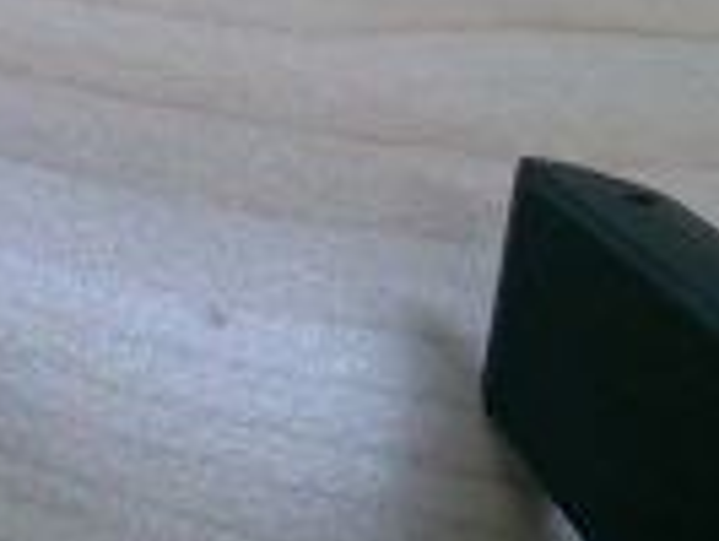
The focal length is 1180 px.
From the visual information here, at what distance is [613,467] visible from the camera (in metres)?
0.086

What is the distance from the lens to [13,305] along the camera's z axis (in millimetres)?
106

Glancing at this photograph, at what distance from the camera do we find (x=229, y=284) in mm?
113

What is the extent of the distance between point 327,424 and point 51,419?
0.025m

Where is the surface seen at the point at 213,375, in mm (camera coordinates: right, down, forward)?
(-14, 10, 109)

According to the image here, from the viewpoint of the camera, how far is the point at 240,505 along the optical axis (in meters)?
0.104

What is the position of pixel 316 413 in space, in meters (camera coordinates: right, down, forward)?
(-0.004, 0.013, 0.109)

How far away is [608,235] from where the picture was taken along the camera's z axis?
3.41 inches

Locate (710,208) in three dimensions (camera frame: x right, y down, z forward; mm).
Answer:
(33, -6, 129)

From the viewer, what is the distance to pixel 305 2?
129 millimetres

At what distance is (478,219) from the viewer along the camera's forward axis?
123mm

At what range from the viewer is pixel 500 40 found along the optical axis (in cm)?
13.3

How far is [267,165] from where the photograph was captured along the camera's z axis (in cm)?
11.9

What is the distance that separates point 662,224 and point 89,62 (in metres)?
0.060
